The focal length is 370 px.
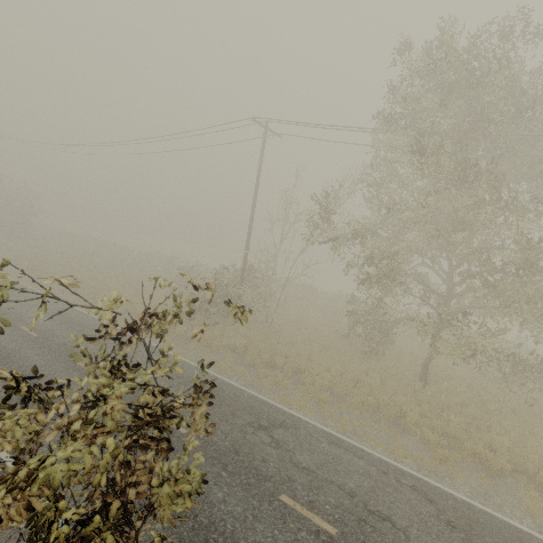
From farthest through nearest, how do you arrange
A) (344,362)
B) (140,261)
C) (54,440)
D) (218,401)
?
1. (140,261)
2. (344,362)
3. (218,401)
4. (54,440)

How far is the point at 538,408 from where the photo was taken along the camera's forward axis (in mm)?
15238

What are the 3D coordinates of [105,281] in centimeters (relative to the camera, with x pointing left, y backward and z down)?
(1289, -2951, 92)

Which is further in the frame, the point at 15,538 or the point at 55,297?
the point at 15,538

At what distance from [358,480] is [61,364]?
37.4 ft

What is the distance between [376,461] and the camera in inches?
407

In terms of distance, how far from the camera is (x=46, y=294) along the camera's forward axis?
3.70 metres

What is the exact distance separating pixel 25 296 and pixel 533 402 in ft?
87.6

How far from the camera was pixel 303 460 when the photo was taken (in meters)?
9.91

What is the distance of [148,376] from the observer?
391 centimetres

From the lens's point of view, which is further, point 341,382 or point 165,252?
point 165,252

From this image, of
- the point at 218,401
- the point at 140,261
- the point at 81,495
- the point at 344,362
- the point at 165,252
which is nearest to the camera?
the point at 81,495

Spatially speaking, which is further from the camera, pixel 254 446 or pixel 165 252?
pixel 165 252

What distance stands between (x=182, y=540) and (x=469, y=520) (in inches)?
264

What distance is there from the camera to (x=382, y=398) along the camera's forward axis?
1446cm

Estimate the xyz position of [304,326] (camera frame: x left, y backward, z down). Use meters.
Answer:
(-2.26, -24.01, 3.71)

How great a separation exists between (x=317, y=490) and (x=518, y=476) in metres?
6.79

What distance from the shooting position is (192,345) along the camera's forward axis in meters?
18.2

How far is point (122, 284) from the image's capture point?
30.1 meters
